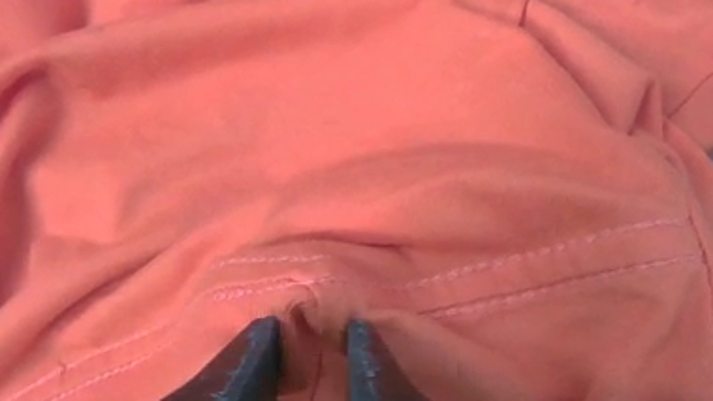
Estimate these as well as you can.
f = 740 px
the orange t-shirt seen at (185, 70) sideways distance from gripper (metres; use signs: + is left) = +0.040
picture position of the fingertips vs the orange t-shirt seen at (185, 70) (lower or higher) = lower
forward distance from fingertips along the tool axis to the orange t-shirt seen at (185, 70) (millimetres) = 97
